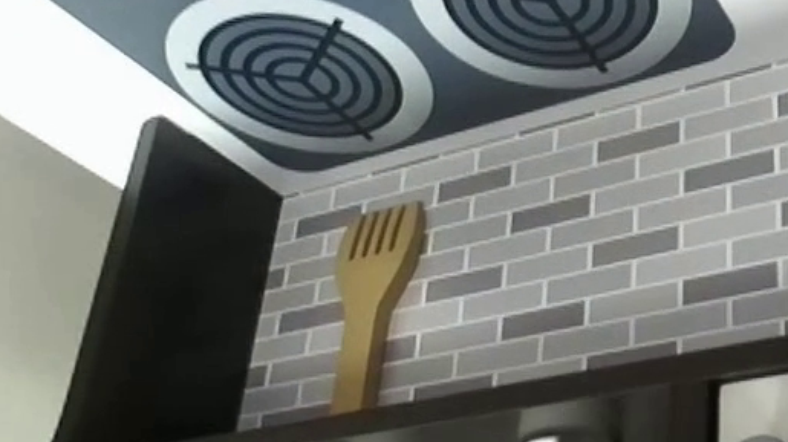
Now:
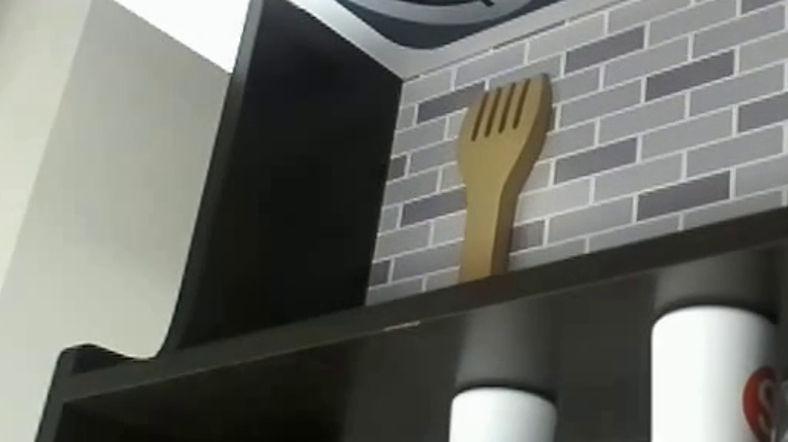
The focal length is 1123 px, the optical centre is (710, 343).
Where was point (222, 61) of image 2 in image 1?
[113, 179]
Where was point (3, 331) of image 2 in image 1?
out of view
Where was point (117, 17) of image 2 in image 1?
out of view
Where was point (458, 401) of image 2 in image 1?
out of view
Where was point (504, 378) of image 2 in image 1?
out of view
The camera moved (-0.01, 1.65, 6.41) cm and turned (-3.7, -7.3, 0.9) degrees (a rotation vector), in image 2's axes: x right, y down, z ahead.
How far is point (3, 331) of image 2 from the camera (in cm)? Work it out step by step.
Same point in image 1: out of view, so can't triangulate
Depth by eye ≈ 68.1 cm
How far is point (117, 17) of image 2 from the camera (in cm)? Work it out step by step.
Same point in image 1: out of view, so can't triangulate
Depth by eye ≈ 77.8 cm
